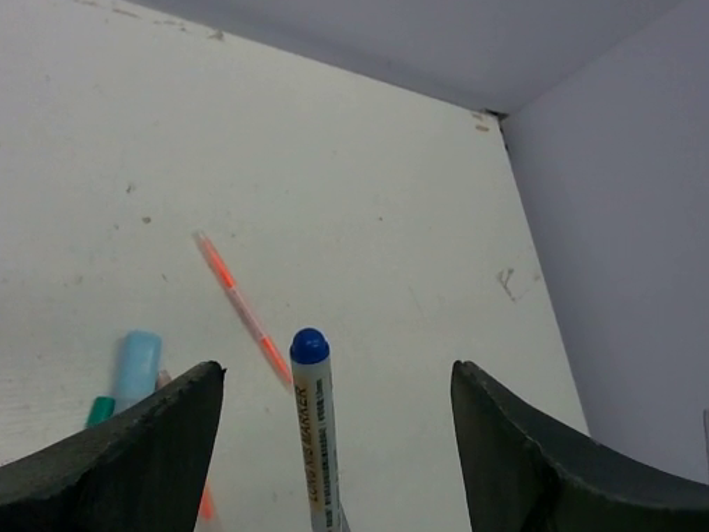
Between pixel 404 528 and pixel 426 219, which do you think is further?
pixel 426 219

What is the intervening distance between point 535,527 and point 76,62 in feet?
1.559

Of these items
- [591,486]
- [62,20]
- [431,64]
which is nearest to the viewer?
[591,486]

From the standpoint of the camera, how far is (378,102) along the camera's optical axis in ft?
2.148

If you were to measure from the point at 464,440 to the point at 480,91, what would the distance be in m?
0.732

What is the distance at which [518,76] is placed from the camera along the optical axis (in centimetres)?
76.3

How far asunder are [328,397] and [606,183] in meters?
0.693

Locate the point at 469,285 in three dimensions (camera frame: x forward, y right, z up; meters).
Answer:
(0.641, 0.137, -0.023)

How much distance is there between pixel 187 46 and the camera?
508mm

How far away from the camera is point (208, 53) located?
1.709ft

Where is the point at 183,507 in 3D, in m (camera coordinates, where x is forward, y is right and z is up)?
(0.117, -0.037, -0.052)

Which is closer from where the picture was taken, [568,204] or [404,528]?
[404,528]

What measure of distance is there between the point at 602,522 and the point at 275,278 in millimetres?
431

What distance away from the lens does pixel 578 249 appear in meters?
0.768

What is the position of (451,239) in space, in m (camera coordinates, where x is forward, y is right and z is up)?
(0.650, 0.116, 0.031)

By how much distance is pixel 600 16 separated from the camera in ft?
2.207

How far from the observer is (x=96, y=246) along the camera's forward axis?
39.5cm

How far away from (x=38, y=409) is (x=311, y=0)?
45.0 cm

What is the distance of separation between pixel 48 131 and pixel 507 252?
0.532 meters

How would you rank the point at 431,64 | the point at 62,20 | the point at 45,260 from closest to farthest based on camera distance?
the point at 45,260, the point at 62,20, the point at 431,64

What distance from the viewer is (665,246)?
67.9cm

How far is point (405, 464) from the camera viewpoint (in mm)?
491

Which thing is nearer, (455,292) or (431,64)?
(455,292)
